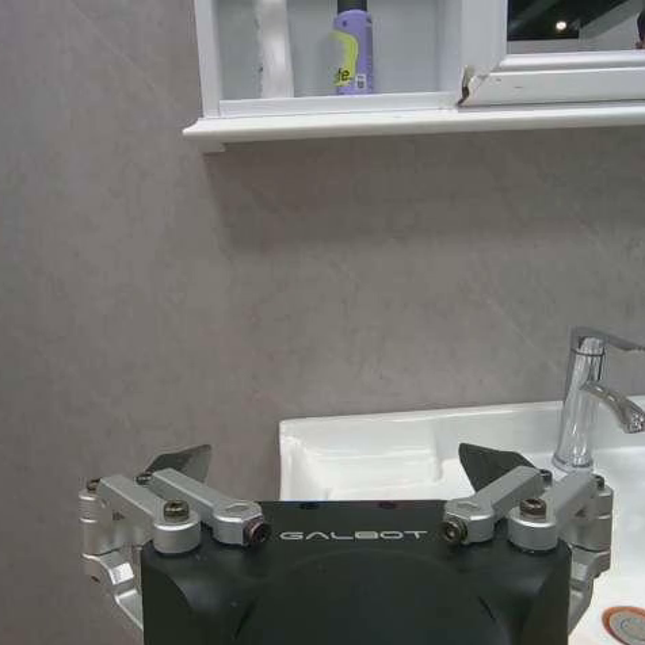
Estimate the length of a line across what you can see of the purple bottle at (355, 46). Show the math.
Actual size: about 3.6 cm
Endpoints: (339, 47), (372, 46)
Size in the image = sqrt((372 - 339)^2 + (47 - 46)^2) = 33 px
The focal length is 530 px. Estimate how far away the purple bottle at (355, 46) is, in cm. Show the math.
Depth = focal length * actual size / size in the image = 530 * 3.6 / 33 = 57.8 cm
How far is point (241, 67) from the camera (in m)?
0.638
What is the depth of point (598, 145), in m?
0.681
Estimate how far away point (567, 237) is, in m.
0.706
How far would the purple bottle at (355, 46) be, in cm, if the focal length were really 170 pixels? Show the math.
Depth = focal length * actual size / size in the image = 170 * 3.6 / 33 = 18.5 cm
